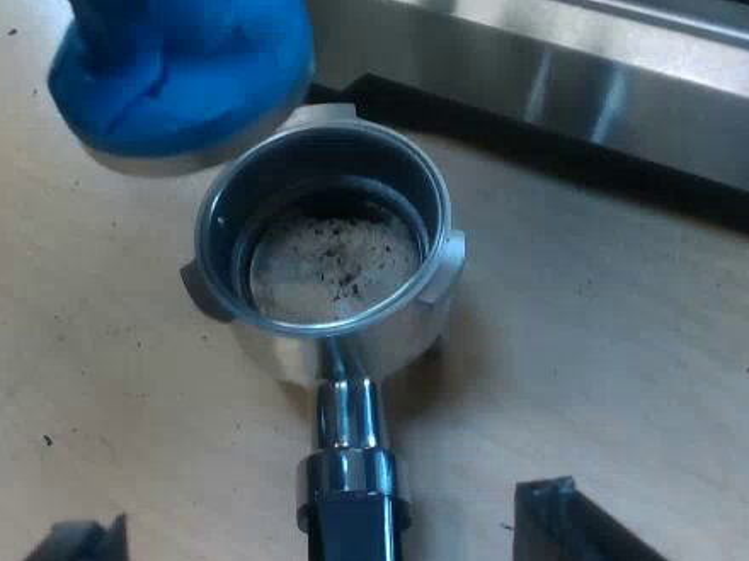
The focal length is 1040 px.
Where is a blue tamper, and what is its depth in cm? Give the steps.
Location: (184, 62)
Endpoints: (63, 39), (312, 39)
Size in pixels = 312 - 63 = 249 px
Actual size ≈ 4.7 cm
Distance from the camera = focal length · actual size / size in pixels = 1040 · 4.7 / 249 = 19.6 cm
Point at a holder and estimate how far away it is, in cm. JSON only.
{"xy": [329, 266], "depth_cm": 25.5}
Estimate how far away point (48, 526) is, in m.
0.279
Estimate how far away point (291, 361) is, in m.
0.240
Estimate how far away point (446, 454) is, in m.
0.270
